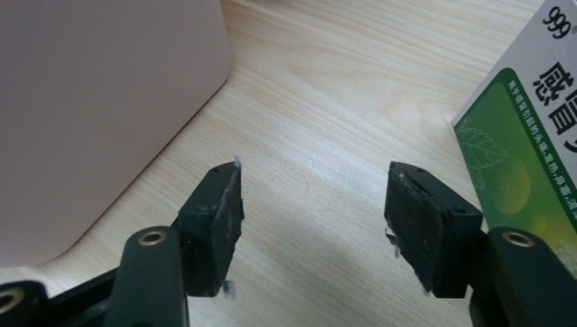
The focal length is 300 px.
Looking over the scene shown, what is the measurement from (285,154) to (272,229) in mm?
39

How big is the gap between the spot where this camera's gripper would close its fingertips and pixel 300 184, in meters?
0.031

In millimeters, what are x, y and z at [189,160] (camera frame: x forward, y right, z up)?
(150, -50, 2)

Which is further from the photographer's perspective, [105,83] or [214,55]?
[214,55]

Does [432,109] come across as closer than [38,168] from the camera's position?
No

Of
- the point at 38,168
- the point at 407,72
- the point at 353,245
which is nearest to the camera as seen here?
the point at 38,168

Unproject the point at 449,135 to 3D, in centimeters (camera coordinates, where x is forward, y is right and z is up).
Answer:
(15.4, 8.4, 1.4)

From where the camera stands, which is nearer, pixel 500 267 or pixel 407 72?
pixel 500 267

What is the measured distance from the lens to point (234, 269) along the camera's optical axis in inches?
4.93

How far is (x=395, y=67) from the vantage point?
0.176m

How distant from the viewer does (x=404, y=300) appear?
0.388ft

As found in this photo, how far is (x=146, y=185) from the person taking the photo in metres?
0.144

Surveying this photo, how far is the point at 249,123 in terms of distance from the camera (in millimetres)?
160

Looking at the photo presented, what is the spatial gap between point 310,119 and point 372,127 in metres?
0.033

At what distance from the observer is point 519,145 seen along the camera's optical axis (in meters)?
0.110

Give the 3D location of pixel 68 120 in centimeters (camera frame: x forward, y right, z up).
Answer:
(10.1, -7.6, 1.5)

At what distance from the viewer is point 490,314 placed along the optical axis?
2.44 inches

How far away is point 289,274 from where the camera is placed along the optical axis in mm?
124

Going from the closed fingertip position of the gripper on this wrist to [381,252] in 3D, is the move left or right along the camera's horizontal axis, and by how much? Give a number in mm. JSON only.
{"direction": "right", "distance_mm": 31}

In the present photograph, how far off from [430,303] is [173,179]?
126mm

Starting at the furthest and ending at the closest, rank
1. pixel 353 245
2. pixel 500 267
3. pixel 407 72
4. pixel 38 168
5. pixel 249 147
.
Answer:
pixel 407 72 > pixel 249 147 > pixel 353 245 > pixel 38 168 > pixel 500 267

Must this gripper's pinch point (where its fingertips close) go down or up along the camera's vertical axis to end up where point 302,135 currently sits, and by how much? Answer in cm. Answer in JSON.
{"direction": "up", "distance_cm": 2.1}

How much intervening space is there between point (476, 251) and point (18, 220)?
0.464ft

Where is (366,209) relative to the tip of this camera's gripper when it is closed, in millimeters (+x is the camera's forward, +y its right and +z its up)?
(24, 27, -15)

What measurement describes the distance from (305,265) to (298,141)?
62mm

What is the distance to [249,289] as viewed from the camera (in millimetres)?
121
